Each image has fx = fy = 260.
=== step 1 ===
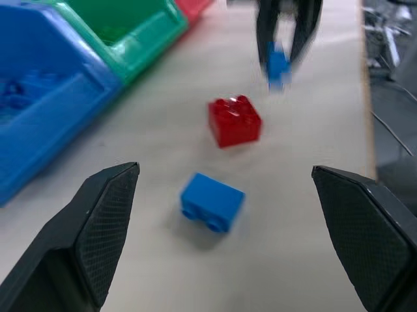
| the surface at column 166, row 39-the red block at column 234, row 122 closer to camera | red block at column 234, row 122 |
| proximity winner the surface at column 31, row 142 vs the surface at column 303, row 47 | surface at column 31, row 142 |
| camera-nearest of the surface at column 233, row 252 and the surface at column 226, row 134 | surface at column 233, row 252 |
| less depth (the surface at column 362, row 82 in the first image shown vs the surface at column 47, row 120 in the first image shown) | surface at column 47, row 120 in the first image shown |
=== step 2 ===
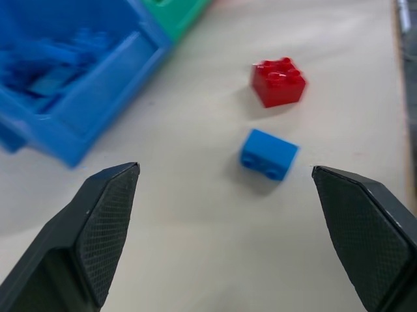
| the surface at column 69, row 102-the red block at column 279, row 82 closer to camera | surface at column 69, row 102 |
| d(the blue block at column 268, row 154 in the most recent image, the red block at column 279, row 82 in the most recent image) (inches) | 2.5 |
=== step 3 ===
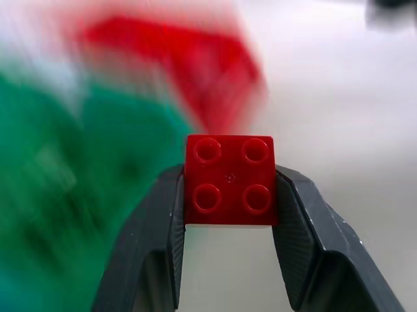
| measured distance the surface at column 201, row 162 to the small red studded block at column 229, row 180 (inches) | 0.5 |
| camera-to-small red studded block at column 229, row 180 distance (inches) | 3.5 |
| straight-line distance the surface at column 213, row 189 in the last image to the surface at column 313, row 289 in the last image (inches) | 1.6 |
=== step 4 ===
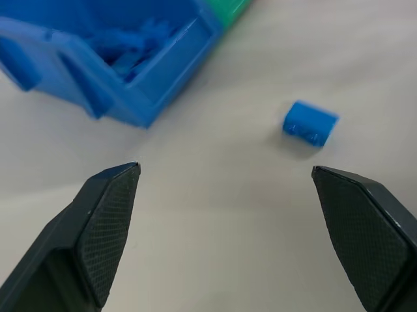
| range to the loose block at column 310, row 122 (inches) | 6.9 |
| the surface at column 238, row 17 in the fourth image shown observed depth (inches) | 11.4 |
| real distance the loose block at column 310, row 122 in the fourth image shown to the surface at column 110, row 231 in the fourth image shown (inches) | 6.0 |
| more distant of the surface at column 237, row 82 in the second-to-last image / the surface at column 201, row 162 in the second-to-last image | surface at column 237, row 82 in the second-to-last image |
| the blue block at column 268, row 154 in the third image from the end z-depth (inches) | 6.2 |
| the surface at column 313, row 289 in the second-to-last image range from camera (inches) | 2.5 |
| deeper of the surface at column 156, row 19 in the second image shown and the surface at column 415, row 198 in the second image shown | surface at column 156, row 19 in the second image shown |
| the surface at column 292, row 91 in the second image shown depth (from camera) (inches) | 7.6 |
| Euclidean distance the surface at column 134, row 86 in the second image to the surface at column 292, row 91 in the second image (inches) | 4.5 |
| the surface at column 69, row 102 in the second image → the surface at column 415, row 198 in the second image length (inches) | 8.2 |
